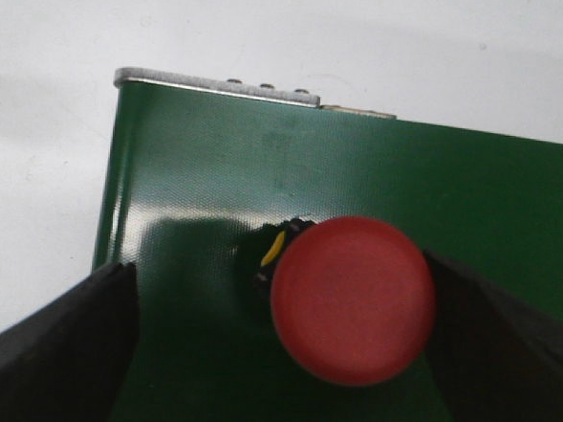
[request] Out of the green conveyor belt seen at (448, 187) and the round red-capped push button seen at (353, 299), which is closer in?
[reply] the round red-capped push button
[request] How far is the spot at (10, 144) from where the picture was taken in millimetres?
[reply] about 234 mm
[request] In this picture, how far from the camera is the spot at (412, 284) in millimetres?
[reply] about 110 mm
